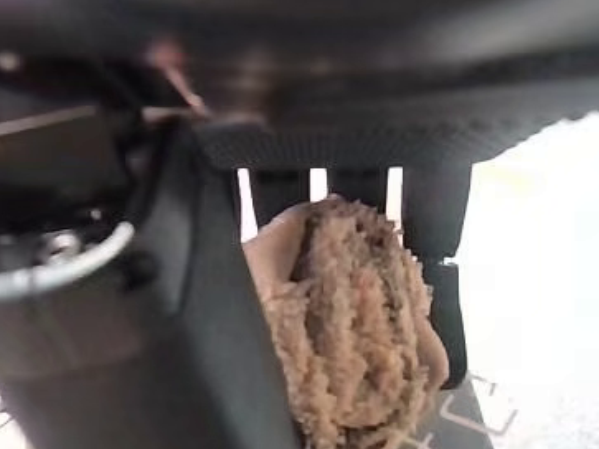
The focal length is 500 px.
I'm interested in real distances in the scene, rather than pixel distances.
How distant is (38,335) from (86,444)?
0.058ft

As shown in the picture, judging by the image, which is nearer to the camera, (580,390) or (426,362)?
(426,362)

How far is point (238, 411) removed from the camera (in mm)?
67

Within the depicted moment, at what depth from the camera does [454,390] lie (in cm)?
14.5

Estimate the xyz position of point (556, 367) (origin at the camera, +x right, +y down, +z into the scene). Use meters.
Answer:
(0.300, 0.166, 0.560)

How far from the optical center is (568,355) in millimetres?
563

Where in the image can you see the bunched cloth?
(350, 330)

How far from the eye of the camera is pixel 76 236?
0.193 ft

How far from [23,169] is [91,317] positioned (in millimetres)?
18

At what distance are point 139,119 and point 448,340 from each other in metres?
0.089

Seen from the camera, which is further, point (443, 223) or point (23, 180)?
point (443, 223)

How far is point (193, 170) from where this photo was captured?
0.064m

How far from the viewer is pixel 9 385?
5.8 centimetres

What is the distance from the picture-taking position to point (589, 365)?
0.532 m

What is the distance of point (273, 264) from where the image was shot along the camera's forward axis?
0.320 feet

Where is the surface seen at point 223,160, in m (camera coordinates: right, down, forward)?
(-0.012, -0.009, 0.079)

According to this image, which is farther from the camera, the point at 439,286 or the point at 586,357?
the point at 586,357

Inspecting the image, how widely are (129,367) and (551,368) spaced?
24.15 inches
